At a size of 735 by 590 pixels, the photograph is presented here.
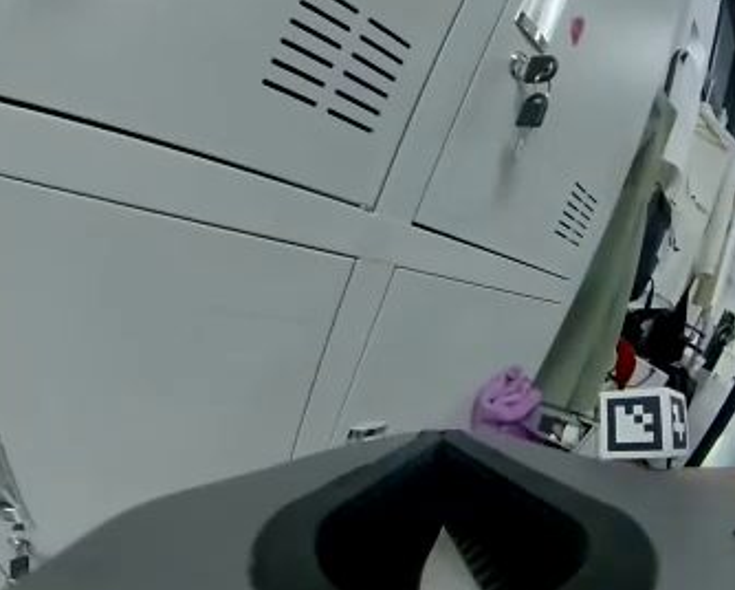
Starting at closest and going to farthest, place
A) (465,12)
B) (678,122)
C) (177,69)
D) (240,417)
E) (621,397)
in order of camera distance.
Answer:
1. (177,69)
2. (465,12)
3. (240,417)
4. (621,397)
5. (678,122)

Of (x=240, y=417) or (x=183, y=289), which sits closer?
(x=183, y=289)

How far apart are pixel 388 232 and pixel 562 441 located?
277mm

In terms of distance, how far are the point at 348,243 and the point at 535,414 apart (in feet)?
0.937

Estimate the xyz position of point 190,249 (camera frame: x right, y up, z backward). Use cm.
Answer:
(-9.1, 2.2, -16.6)

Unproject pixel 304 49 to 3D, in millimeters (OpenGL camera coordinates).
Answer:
(-36, 121, -145)

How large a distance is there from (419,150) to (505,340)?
23.1 cm

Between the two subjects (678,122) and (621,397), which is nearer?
(621,397)

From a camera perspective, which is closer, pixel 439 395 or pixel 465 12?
pixel 465 12

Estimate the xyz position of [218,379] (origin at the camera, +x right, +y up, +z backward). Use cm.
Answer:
(-9.3, -5.3, -20.5)

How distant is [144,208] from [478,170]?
8.26 inches

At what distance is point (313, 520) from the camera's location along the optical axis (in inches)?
2.49

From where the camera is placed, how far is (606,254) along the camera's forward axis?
2.270ft

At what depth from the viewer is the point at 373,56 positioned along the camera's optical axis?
15.9 centimetres

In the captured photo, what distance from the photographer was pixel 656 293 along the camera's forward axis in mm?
820

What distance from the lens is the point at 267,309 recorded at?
20.1 centimetres

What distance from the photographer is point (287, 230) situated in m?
0.185

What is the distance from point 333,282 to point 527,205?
0.606 ft

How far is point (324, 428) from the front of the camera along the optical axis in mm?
266

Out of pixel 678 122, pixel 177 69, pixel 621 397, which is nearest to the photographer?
pixel 177 69

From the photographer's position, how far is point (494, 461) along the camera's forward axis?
82 millimetres

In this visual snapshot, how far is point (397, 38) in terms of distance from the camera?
15.9cm

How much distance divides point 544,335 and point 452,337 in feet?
0.566
